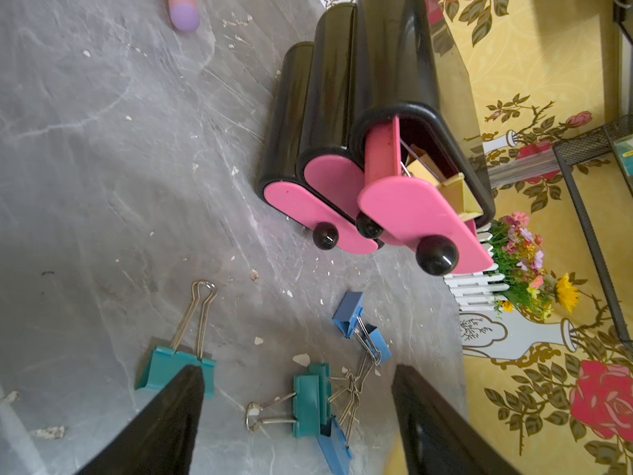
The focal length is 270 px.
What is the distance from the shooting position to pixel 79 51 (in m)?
0.18

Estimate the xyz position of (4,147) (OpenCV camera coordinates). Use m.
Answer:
(-0.191, -0.052, 0.144)

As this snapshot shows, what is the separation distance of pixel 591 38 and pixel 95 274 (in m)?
0.87

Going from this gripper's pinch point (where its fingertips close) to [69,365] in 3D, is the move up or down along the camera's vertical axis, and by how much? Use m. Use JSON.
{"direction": "down", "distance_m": 0.026}

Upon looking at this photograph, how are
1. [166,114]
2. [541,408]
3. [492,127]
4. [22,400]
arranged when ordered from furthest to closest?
[492,127] > [541,408] > [166,114] > [22,400]

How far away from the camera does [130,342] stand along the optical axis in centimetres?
17.7

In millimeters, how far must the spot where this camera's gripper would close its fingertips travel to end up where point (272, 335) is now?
184

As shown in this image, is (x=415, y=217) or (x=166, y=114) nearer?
(x=415, y=217)

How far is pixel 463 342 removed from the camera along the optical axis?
765mm

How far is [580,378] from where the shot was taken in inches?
23.97

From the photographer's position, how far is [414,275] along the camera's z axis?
0.57 metres

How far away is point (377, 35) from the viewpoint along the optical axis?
21.3 centimetres

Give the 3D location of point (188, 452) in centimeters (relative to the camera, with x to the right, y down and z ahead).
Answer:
(-4.5, 7.1, 9.1)

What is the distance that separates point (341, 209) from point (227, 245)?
12.2cm

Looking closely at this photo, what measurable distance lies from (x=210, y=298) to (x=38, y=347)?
10.9 cm

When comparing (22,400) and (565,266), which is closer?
(22,400)

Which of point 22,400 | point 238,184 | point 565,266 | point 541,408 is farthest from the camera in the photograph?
point 565,266

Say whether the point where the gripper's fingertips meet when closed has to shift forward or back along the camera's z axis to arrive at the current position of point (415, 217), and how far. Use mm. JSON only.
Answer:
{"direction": "forward", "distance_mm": 101}

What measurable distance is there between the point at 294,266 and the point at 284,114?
16.0 cm

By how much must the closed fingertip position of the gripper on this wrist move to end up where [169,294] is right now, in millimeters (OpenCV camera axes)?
(-109, -6, 105)

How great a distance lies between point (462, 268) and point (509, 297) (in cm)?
48.4

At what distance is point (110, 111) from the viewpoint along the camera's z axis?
7.53 inches

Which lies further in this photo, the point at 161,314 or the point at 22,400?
the point at 161,314

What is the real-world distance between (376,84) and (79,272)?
0.24m

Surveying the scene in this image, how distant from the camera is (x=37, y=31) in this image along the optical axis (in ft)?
0.54

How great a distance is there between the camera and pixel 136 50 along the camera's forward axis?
0.21 metres

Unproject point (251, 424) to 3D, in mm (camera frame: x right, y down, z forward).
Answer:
(-59, 156, 235)
